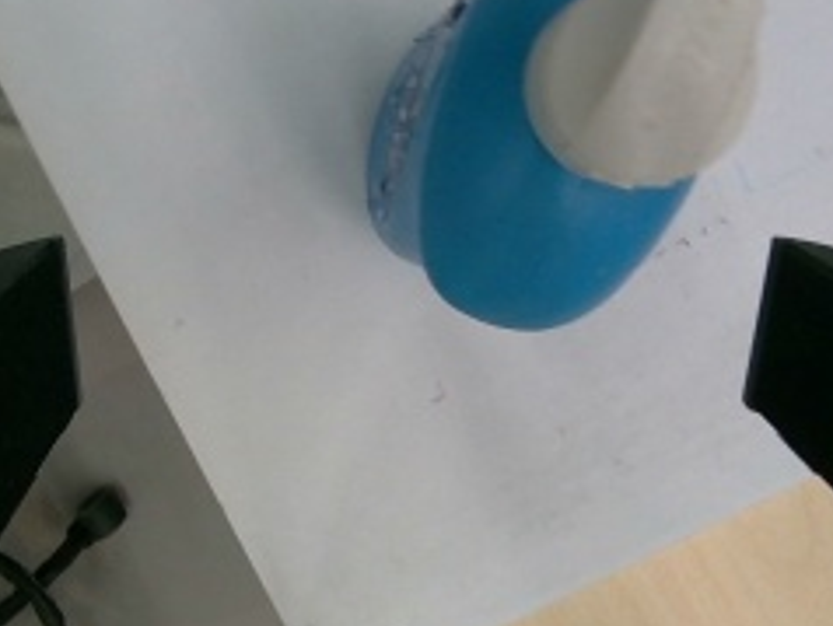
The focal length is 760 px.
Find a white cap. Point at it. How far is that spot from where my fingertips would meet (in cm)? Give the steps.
Where the fingertips would meet: pixel (402, 271), depth: about 11.2 cm
White cap: pixel (645, 50), depth: about 10.6 cm
Ahead = object depth - fingertip depth = 10.6 - 11.2 = -0.6 cm
Right of the fingertips: about 3.4 cm
Down from the fingertips: about -3.1 cm
Straight-line distance = sqrt(ahead^2 + right^2 + down^2) = sqrt((-0.6)^2 + 3.4^2 + (-3.1)^2) = 4.6 cm
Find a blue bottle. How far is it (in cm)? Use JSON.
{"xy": [572, 92], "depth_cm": 11.3}
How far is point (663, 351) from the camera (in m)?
0.31
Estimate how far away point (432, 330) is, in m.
0.31
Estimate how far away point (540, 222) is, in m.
0.14
